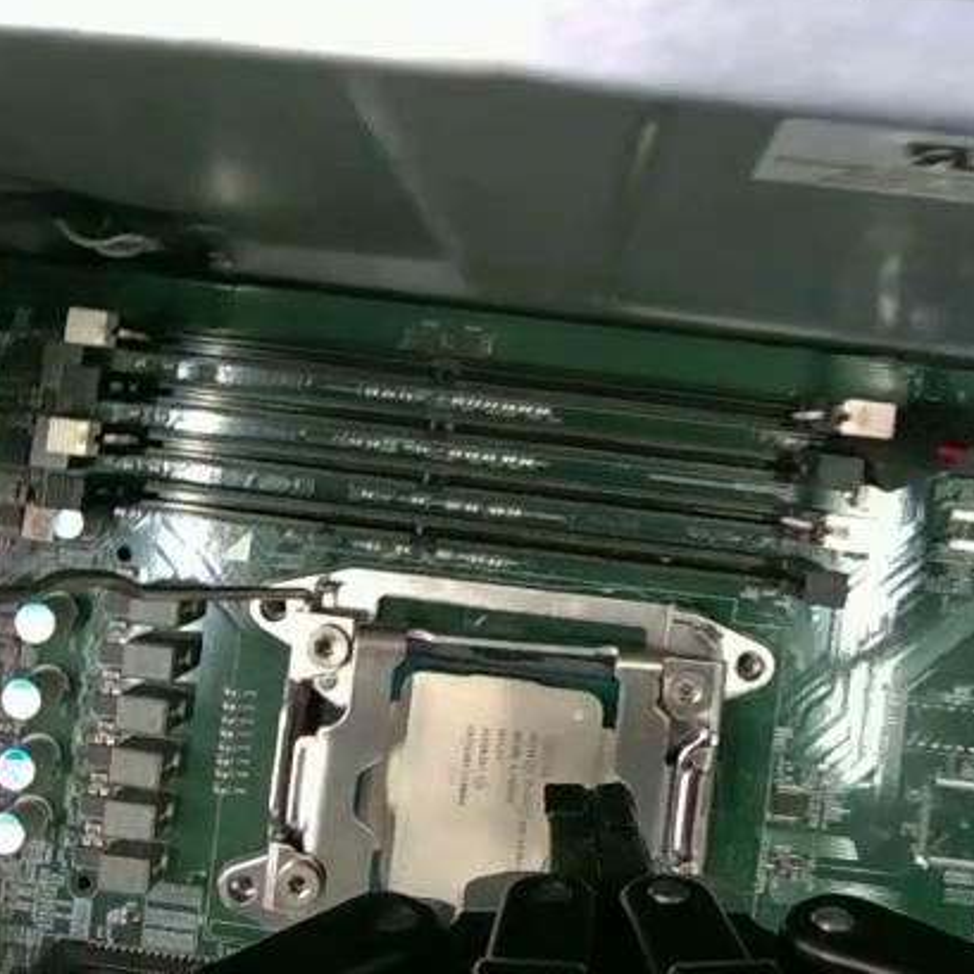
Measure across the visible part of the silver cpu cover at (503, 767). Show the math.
Physical size: about 8.2 cm
Edges: (278, 743), (712, 791)
Size in pixels = sqrt((712 - 278)^2 + (791 - 743)^2) = 437 px
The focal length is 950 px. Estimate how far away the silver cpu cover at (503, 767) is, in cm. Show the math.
Depth = focal length * physical size / size in pixels = 950 * 8.2 / 437 = 17.8 cm
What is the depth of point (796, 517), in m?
0.177
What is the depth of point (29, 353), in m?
0.187
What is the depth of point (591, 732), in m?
0.175
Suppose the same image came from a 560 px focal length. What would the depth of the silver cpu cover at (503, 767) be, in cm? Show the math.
Depth = focal length * physical size / size in pixels = 560 * 8.2 / 437 = 10.5 cm
